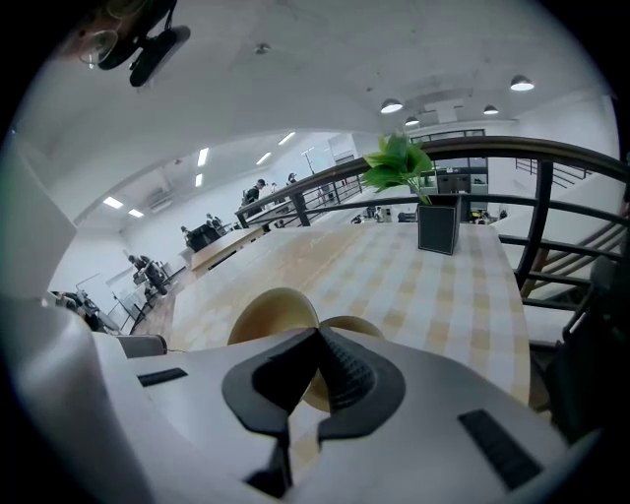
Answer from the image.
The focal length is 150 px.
Need the closer of pixel (363,197) and pixel (382,251) to the camera.
pixel (382,251)

Pixel (221,136) is how far from the camera (m)?
1.66

In this image, which is closer: pixel (245,267) or pixel (253,238)?
pixel (245,267)

Estimate the distance between the camera and pixel (284,129). In m, please.
2.34

Compute the depth of pixel (259,316) in camera coordinates. In m, please.
0.15

